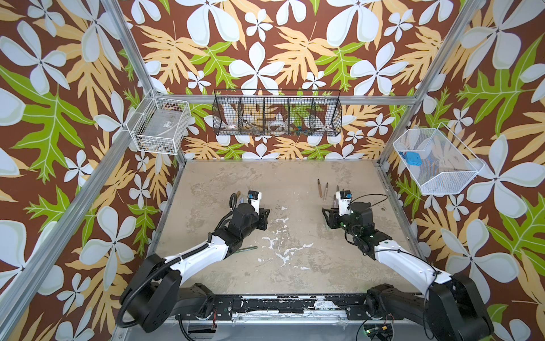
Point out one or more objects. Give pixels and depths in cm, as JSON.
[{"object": "black wire basket", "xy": [241, 112], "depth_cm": 97.9}, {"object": "blue object in basket", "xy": [412, 158], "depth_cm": 87.2}, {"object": "black base rail", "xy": [348, 308], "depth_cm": 75.2}, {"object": "white wire basket", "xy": [159, 125], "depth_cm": 86.9}, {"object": "white mesh basket", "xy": [447, 165], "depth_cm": 79.3}]
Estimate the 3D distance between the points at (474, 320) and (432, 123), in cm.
74.3
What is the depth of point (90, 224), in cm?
61.7
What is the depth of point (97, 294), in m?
0.646
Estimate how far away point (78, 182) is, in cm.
57.8
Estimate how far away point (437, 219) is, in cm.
83.8
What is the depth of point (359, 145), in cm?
118.5
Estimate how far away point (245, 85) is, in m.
0.915
